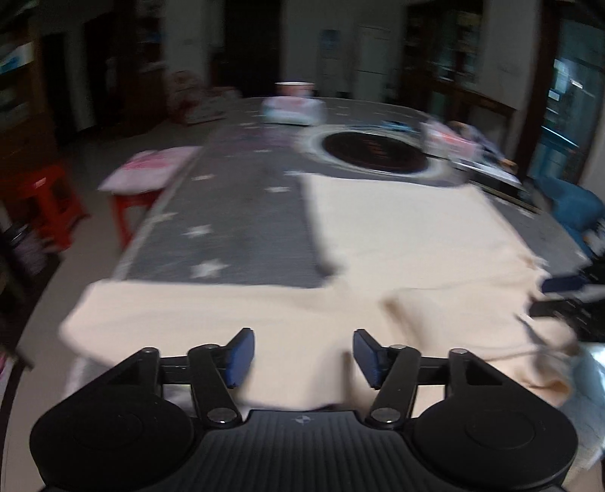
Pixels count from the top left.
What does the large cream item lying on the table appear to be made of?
It appears to be made of soft fabric.
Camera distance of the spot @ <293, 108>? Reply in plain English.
Estimated at 577 mm.
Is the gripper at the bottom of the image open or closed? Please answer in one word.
Open
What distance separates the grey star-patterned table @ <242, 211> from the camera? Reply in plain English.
318 mm.
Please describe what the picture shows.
The picture shows a black gripper with blue-tipped fingers in front of a cream garment spread on a grey table with a star pattern, in a room with red stools and wooden furniture.
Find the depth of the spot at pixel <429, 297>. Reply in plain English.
Roughly 217 mm from the viewpoint.
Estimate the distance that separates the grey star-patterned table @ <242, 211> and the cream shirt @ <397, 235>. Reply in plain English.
It comes to 177 mm.
